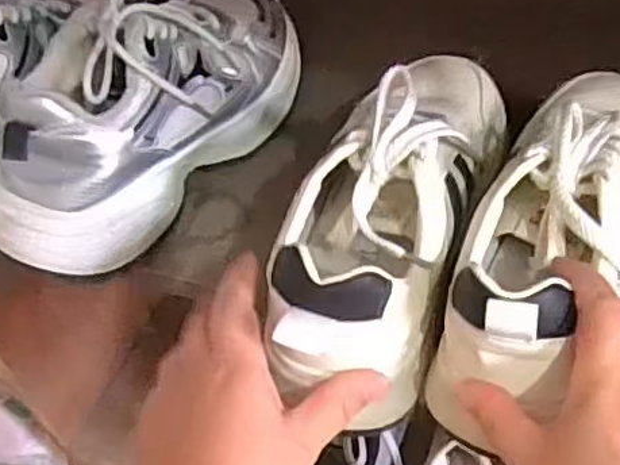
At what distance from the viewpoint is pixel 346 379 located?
35.4cm

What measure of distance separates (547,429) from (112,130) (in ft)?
0.910

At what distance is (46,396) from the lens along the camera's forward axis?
30.44 inches

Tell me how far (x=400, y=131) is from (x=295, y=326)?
0.118m

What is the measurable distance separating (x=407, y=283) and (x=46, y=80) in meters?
0.255

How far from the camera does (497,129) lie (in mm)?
466

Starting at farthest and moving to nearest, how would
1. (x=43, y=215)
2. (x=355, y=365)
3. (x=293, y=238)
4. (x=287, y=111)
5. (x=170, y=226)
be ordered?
(x=287, y=111)
(x=170, y=226)
(x=43, y=215)
(x=293, y=238)
(x=355, y=365)

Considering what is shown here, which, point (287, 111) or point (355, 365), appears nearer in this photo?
point (355, 365)

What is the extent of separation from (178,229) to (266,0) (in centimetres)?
17.9

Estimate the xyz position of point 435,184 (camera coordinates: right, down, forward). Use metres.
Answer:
(0.062, -0.024, 0.386)

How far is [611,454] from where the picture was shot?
11.17 inches

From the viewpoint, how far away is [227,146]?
519 millimetres

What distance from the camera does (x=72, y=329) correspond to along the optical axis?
30.60 inches

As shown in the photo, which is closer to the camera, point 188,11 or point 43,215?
point 43,215

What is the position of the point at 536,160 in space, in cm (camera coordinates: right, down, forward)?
(11.0, -3.5, 37.4)

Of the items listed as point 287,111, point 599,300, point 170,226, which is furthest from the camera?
point 287,111

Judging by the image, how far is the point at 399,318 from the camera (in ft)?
1.161

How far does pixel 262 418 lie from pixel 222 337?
0.041 metres

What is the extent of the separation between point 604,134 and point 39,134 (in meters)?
0.295

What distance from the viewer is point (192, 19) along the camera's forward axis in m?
0.506

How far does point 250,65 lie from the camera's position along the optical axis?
20.75 inches

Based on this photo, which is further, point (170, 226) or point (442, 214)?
point (170, 226)

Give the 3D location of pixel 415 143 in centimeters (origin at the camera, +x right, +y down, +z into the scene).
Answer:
(5.3, -4.4, 39.2)
